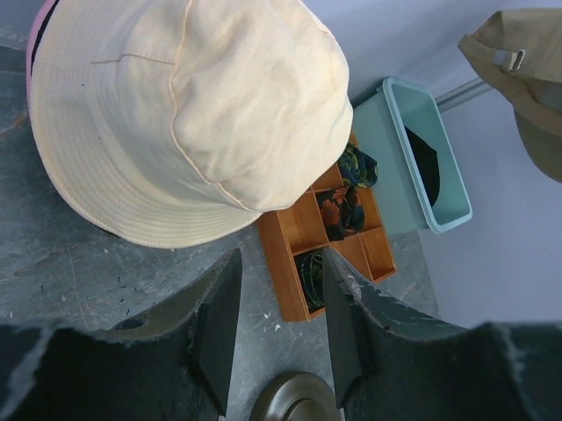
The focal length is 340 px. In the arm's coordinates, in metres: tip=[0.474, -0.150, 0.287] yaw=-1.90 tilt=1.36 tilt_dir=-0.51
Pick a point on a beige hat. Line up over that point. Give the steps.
Beige hat: at (188, 117)
Where the gripper would land: (105, 314)
Offset right in the picture: about -0.034 m, ignoring height (the point only appears right of the landing spot because of the viewpoint)
Offset up in the picture: about 0.083 m
Picture right, in the arm's axes = (cos(yaw), sin(yaw)) = (cos(-1.90), sin(-1.90)) = (-0.323, -0.946)
Picture up, in the arm's axes = (-sin(yaw), cos(yaw)) = (0.946, -0.323)
Move = offset right * picture right + offset up * picture up = -0.034 * (-0.323, -0.946) + 0.083 * (0.946, -0.323) = (0.090, 0.005) m
Target = tip + move = (0.474, -0.150) + (0.090, 0.005) = (0.564, -0.145) m
Distance to move = sqrt(0.090^2 + 0.005^2) = 0.090 m
Lined up to begin with (within 0.02 m)? 0.090 >= 0.02, so no
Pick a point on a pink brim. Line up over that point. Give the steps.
Pink brim: at (28, 66)
Where the gripper would land: (105, 314)
Offset right in the picture: about -0.116 m
Offset up in the picture: about 0.171 m
Picture right, in the arm's axes = (cos(yaw), sin(yaw)) = (cos(-1.90), sin(-1.90)) = (-0.323, -0.946)
Picture up, in the arm's axes = (-sin(yaw), cos(yaw)) = (0.946, -0.323)
Move = offset right * picture right + offset up * picture up = -0.116 * (-0.323, -0.946) + 0.171 * (0.946, -0.323) = (0.199, 0.055) m
Target = tip + move = (0.474, -0.150) + (0.199, 0.055) = (0.673, -0.095) m
Distance to move = sqrt(0.199^2 + 0.055^2) = 0.206 m
Lined up to begin with (within 0.02 m)? 0.206 >= 0.02, so no
